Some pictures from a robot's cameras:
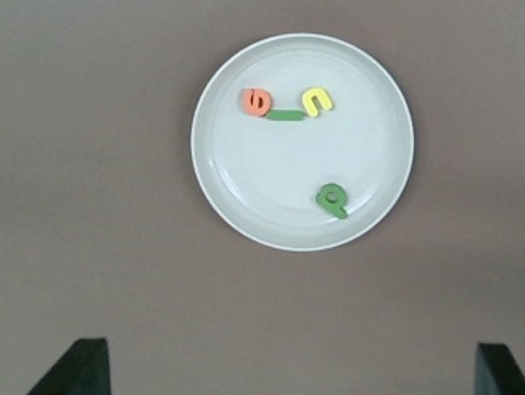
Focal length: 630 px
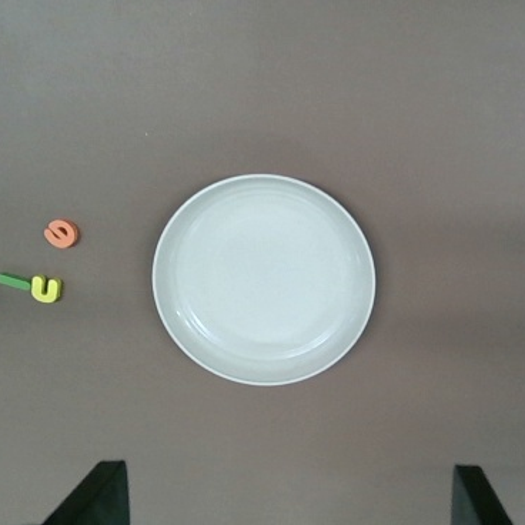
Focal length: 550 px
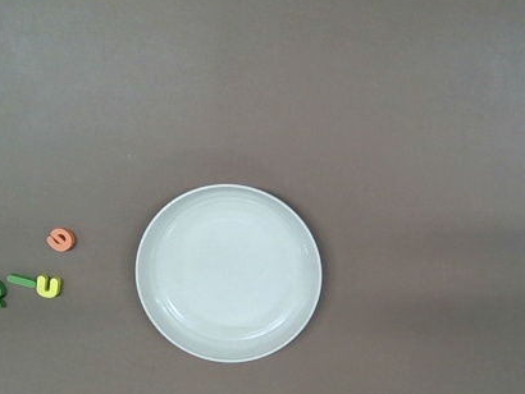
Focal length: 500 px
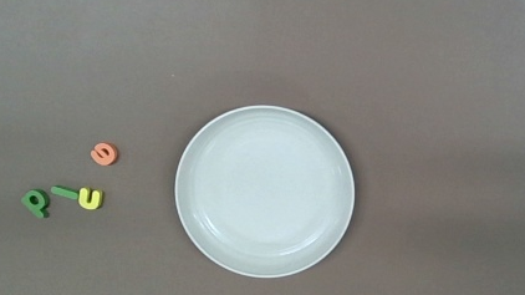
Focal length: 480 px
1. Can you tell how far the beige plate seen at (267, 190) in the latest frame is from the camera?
21.9 in
